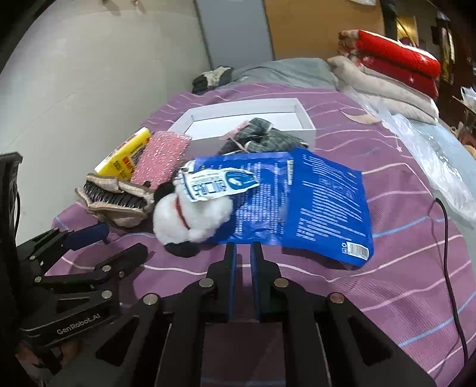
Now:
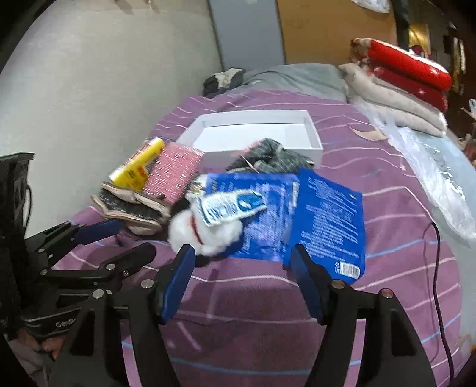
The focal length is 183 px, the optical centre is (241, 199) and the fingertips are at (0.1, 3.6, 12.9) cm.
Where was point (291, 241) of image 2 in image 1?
[290, 220]
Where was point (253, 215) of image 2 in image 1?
[245, 195]
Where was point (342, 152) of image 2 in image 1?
[336, 136]
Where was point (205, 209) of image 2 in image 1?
[189, 185]
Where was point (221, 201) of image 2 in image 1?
[208, 177]
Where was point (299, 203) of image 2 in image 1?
[295, 180]
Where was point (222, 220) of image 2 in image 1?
[208, 196]
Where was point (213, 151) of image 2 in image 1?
[201, 138]
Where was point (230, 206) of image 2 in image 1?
[218, 183]
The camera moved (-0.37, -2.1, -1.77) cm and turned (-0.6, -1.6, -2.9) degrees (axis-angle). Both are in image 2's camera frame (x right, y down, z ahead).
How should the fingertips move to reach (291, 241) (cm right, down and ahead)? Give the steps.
In image 1: (290, 220)
Lens distortion: too large to triangulate
Depth by eye: about 15.2 cm
Right of the camera: about 4.4 cm
Down from the camera: about 3.6 cm
Offset = (right, down, depth) - fingertips = (4.4, 3.6, 15.2) - (0.1, 3.6, 12.9) = (4.3, 0.0, 2.3) cm
Between the fingers? no
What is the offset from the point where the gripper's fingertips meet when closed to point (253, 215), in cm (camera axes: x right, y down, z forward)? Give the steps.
In image 1: (245, 195)
Lens distortion: small
Without the rotation = (245, 195) rotated by (0.6, 1.6, 2.9) degrees = (250, 193)
Parallax in y = 193 - 215 = -22 px
Pixels from centre = 193 - 199 = -6 px
Depth = (focal length * move down - pixels from centre * move ahead) / parallax = (183 * (-2.1) - (-6) * (-1.77)) / (-22) = (-384.3 - 10.62) / (-22) = -394.92 / (-22) = 18.0 cm
Right of the camera = (x - centre x) * depth / focal length = (253 - 241) * 18.0 / 183 = 1.2 cm
Down from the camera = (y - centre y) * depth / focal length = (215 - 199) * 18.0 / 183 = 1.6 cm
Offset = (right, down, depth) - fingertips = (1.2, 1.6, 18.0) - (0.1, 3.6, 12.9) = (1.1, -2.0, 5.1) cm
Between the fingers? no
